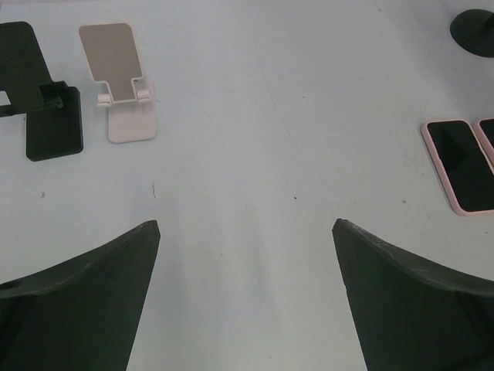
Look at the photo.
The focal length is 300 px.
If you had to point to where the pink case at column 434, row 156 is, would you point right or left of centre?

right

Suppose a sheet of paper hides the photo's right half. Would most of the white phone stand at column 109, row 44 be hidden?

no

